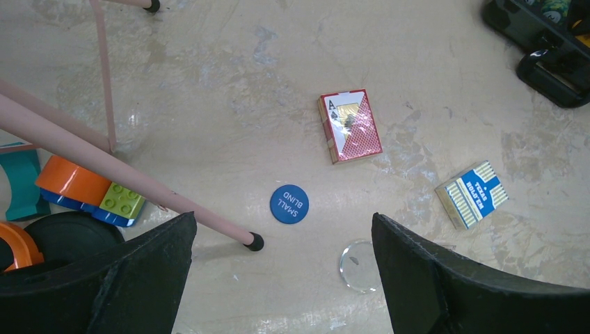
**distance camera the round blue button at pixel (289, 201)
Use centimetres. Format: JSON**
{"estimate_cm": 37.2}

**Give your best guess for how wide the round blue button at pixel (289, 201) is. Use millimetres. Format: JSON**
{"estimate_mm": 48}

